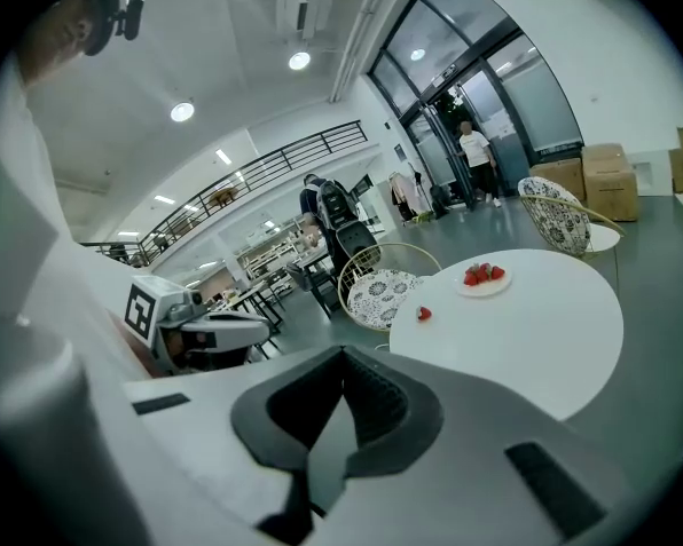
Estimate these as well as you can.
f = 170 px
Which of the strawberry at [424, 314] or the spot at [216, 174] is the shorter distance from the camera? It looks like the strawberry at [424, 314] is nearer.
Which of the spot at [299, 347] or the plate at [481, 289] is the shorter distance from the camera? It looks like the plate at [481, 289] is nearer.
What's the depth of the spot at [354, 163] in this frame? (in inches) About 175 inches from the camera.
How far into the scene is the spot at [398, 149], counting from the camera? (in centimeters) Roughly 380 centimeters.
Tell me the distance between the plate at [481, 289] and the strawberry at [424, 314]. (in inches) About 6 inches apart.
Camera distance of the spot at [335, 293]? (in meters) Looks like 2.46 meters.
